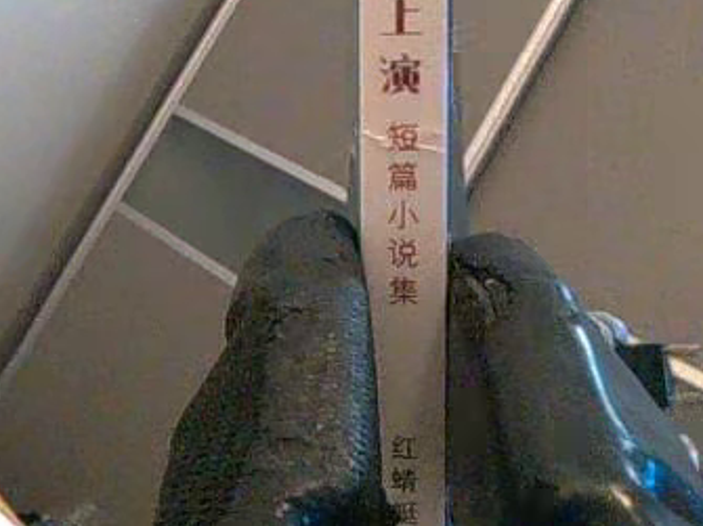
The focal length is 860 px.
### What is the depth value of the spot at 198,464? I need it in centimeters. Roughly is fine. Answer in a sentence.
The estimated depth of the spot at 198,464 from the camera is 6 centimeters.

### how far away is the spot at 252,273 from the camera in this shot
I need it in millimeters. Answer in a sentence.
The depth of the spot at 252,273 is 84 millimeters.

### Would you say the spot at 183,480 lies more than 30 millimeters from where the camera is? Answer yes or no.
Yes.

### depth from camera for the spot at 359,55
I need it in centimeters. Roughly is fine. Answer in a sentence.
The depth of the spot at 359,55 is 8 centimeters.

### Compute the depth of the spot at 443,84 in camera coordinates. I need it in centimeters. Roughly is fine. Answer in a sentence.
Relative to the camera, the spot at 443,84 sits at a depth of 8 centimeters.

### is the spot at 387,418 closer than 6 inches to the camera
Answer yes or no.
Yes.

